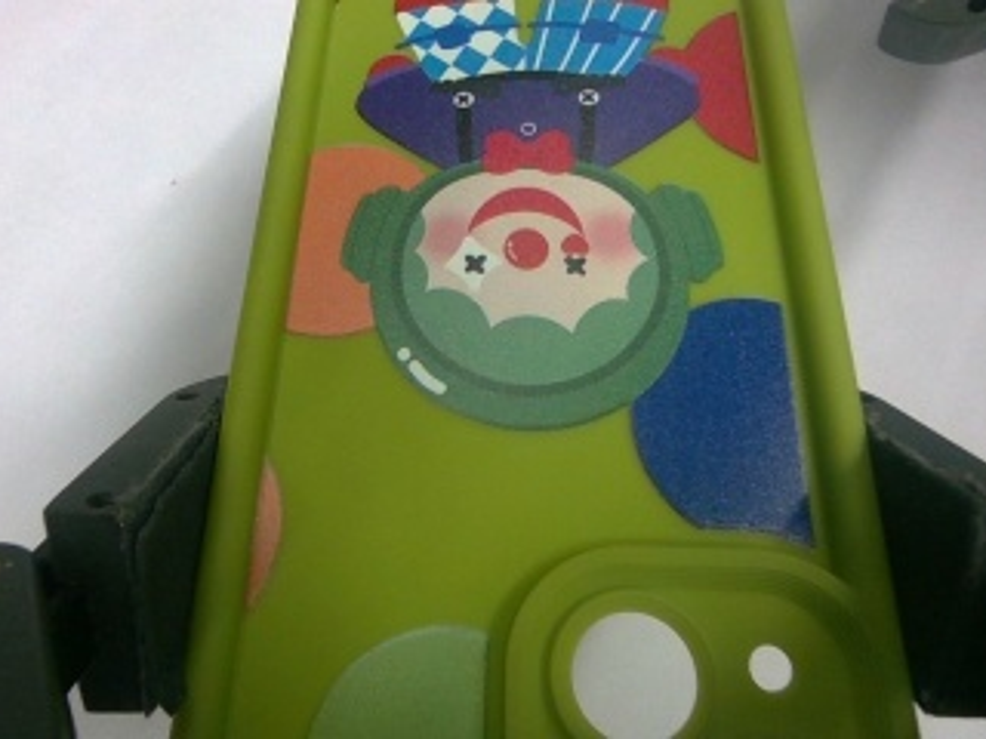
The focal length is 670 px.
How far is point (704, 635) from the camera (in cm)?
6.4
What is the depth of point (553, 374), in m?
0.075
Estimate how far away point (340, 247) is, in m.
0.081
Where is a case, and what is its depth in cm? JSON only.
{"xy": [525, 463], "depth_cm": 7.3}
